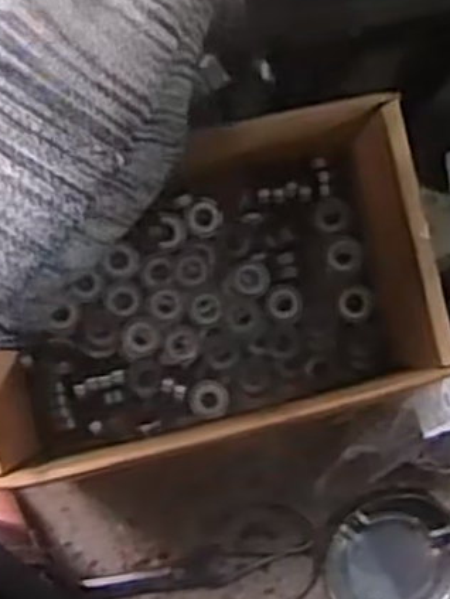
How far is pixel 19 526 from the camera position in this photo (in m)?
0.784

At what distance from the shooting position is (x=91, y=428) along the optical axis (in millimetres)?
779

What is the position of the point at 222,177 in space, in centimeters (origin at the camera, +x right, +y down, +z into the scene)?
(0.0, -9.4, 82.1)

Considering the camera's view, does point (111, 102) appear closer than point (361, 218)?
Yes

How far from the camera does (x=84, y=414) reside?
78.3 centimetres

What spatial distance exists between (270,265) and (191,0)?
1.738 ft

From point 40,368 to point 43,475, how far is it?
0.184 metres

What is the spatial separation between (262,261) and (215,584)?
273mm

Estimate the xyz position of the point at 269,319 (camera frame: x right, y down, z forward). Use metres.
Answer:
(0.036, 0.016, 0.807)

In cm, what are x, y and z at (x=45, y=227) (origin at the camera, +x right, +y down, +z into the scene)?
(-4.9, -1.9, 29.2)

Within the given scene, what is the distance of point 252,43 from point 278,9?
3.1 cm

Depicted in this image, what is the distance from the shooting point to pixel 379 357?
819mm

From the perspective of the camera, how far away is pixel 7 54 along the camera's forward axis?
0.283 meters

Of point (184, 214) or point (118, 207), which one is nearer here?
point (118, 207)

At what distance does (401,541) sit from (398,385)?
0.809 feet

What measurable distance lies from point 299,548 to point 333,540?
0.099 feet

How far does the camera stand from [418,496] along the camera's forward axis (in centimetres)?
83.5

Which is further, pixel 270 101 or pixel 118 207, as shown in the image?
pixel 270 101

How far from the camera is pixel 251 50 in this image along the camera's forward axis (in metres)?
0.809

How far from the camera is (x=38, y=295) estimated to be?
0.305m

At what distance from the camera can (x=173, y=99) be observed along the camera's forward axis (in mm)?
286
